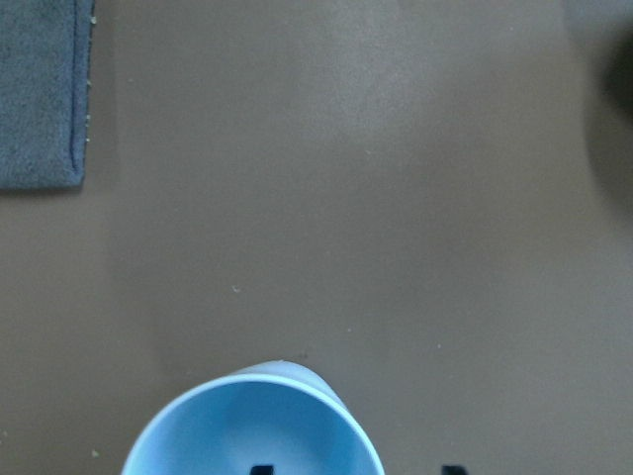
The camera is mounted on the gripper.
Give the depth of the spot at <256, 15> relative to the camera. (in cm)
about 23.1cm

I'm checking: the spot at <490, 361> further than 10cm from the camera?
yep

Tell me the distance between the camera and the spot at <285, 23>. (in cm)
about 23.0cm

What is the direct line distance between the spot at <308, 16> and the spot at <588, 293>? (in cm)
about 19.2cm

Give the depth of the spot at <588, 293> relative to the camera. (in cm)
about 21.5cm

